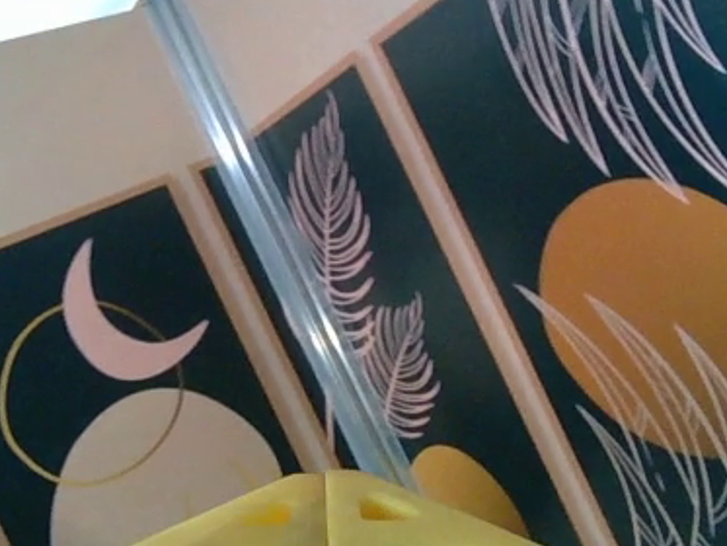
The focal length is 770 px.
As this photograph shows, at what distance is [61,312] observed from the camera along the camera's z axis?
0.779 m

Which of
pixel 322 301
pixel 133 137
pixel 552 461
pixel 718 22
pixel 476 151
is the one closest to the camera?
pixel 718 22

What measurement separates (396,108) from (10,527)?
1.769ft

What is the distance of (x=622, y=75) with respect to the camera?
0.536 meters

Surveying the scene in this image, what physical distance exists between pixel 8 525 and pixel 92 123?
0.422 m

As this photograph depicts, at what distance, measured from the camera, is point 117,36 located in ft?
2.824

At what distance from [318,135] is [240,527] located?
751 millimetres

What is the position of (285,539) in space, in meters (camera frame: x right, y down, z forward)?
(-0.008, 0.025, 0.075)

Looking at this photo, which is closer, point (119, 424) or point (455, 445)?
point (119, 424)

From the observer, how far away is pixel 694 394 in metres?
0.604

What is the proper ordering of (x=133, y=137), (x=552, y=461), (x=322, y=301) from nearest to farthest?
(x=552, y=461) < (x=133, y=137) < (x=322, y=301)

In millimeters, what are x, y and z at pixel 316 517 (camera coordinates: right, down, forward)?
(-5, 25, 79)

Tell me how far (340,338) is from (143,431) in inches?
9.93

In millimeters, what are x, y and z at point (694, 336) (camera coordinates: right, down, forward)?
(241, 45, 583)

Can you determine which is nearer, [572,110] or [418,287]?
[572,110]

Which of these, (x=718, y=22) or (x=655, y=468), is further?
(x=655, y=468)

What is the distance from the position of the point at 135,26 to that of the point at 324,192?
30.4cm

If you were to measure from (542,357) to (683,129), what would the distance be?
0.839ft

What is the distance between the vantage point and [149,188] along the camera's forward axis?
2.804 ft

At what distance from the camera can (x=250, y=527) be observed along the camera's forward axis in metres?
0.077

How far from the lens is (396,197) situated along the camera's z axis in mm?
760

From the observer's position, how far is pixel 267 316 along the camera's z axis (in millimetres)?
912

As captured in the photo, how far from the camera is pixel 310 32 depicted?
75.1 centimetres
